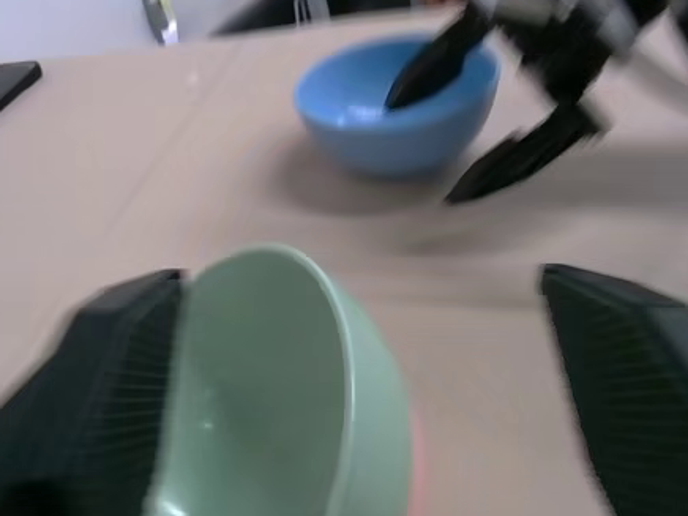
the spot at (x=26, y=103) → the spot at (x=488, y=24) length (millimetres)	547
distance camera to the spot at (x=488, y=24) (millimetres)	347
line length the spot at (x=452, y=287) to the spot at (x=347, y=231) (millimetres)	81
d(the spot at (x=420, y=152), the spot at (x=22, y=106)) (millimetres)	510
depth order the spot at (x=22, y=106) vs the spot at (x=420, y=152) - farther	spot at (x=22, y=106)
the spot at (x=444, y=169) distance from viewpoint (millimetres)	411
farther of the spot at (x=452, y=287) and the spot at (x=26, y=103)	spot at (x=26, y=103)
